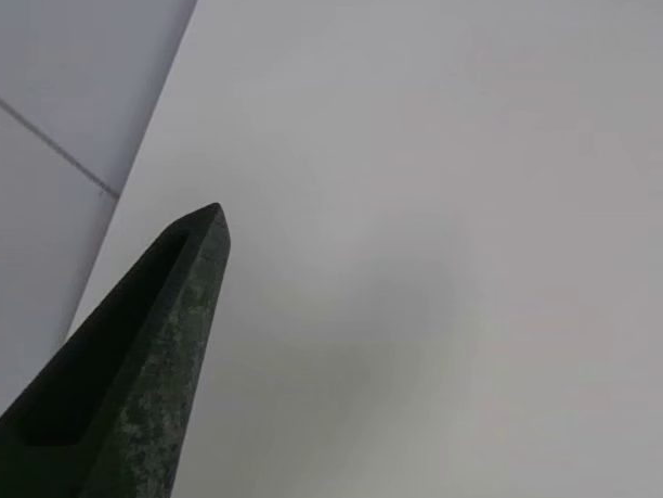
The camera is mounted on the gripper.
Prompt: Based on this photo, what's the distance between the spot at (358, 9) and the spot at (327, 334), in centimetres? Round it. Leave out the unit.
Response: 19

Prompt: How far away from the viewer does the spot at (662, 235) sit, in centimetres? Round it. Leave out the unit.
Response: 30

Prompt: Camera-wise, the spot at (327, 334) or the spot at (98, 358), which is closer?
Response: spot at (98, 358)

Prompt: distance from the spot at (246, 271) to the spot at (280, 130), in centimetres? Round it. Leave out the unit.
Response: 8

